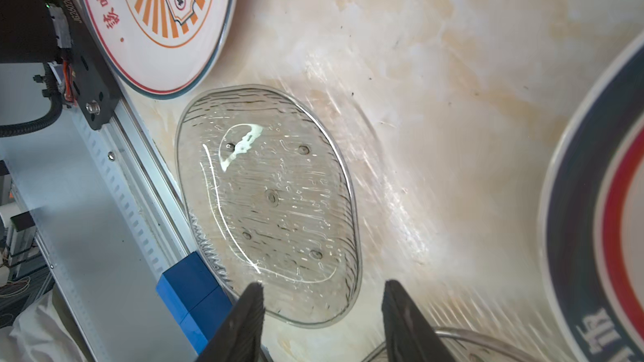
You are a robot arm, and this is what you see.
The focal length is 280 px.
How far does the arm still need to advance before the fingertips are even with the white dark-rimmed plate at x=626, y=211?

13 millimetres

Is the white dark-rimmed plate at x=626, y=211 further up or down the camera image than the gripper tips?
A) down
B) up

B

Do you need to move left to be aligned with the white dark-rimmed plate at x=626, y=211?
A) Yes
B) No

B

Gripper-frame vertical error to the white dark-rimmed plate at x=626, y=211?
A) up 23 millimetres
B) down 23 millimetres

A

